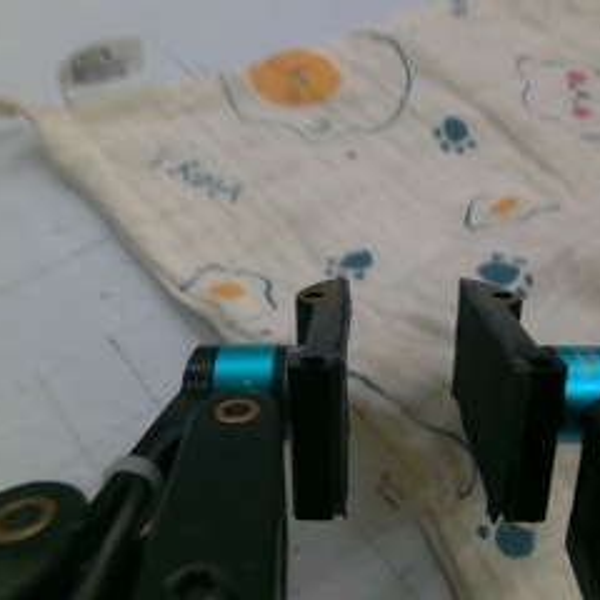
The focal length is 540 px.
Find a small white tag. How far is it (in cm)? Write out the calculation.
Position in the image: (101, 68)
Edge pixels: (61, 82), (142, 55)
Size in pixels = √((142 − 61)² + (82 − 55)²) = 85 px
Real size ≈ 3.2 cm
Depth = focal length × real size ÷ size in pixels = 540 × 3.2 ÷ 85 = 20.3 cm
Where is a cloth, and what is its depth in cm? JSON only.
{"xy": [511, 143], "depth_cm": 21.4}
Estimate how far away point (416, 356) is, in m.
0.16
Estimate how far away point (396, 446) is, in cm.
14.1
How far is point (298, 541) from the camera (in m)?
0.13
